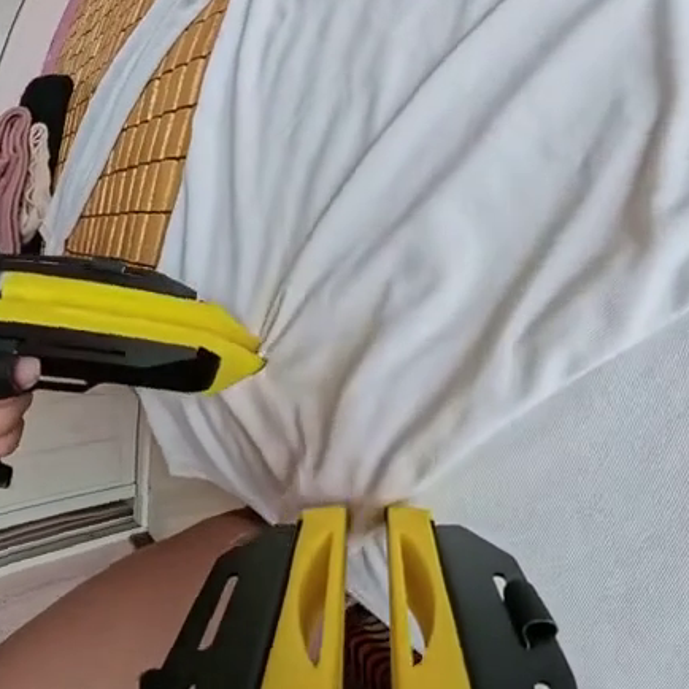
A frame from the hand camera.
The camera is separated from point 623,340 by 13 centimeters.
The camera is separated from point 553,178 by 15 centimeters.
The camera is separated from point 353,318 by 19 centimeters.
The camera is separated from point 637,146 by 13 centimeters.
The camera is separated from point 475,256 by 16 centimeters.
